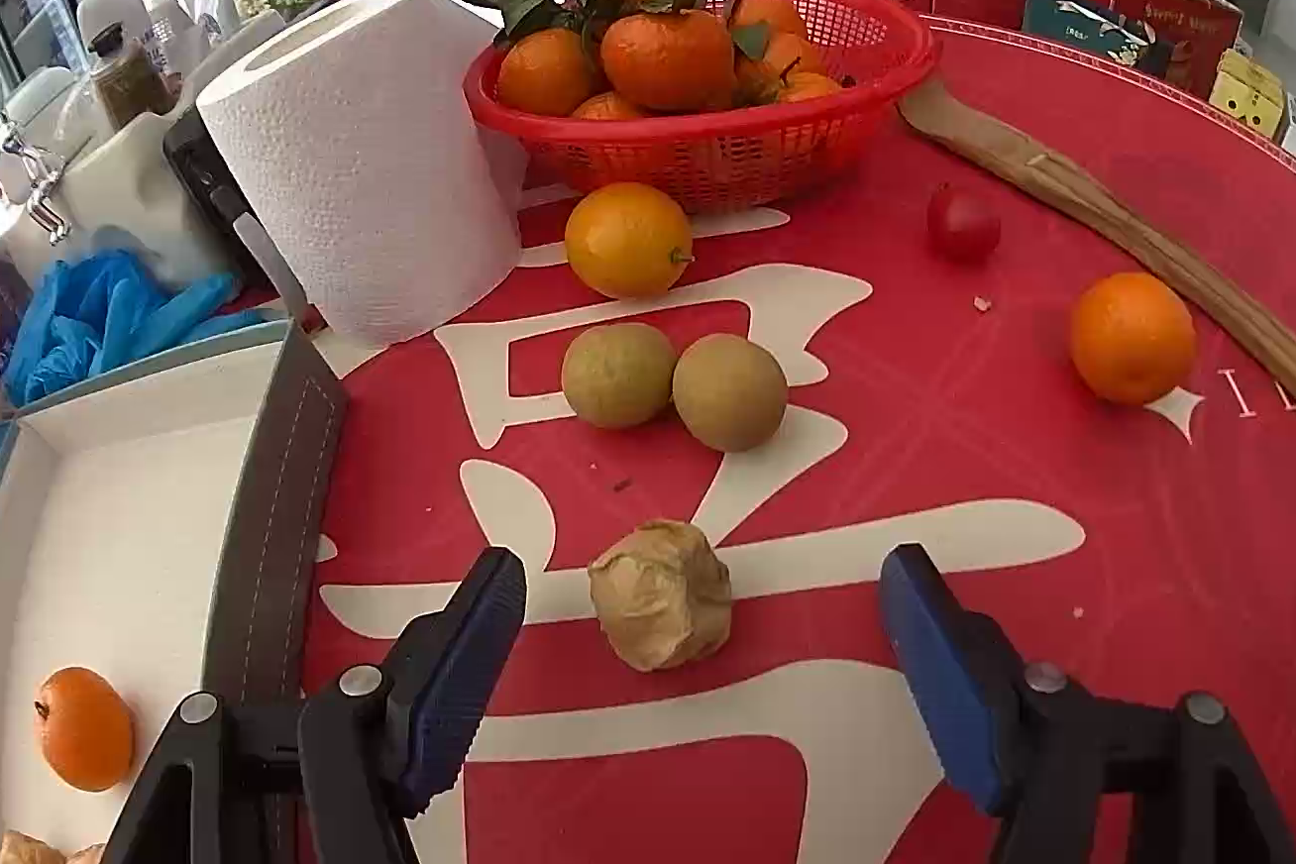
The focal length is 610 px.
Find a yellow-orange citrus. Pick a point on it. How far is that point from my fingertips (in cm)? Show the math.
Where the fingertips would meet: at (699, 559), depth ≈ 13.1 cm
Yellow-orange citrus: at (629, 240), depth ≈ 15.6 cm
Forward = object depth - fingertip depth = 15.6 - 13.1 = 2.5 cm
Right of the fingertips ≈ -1.8 cm
Down from the fingertips ≈ -7.7 cm
Straight-line distance = sqrt(forward^2 + right^2 + down^2) = sqrt(2.5^2 + (-1.8)^2 + (-7.7)^2) = 8.3 cm
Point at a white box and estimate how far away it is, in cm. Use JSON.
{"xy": [261, 478], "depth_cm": 12.1}
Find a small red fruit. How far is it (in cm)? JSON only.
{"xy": [964, 222], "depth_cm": 16.5}
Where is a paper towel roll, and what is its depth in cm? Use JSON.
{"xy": [370, 161], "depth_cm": 13.6}
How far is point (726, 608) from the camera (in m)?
0.107
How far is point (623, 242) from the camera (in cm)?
15.6
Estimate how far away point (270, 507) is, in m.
0.123
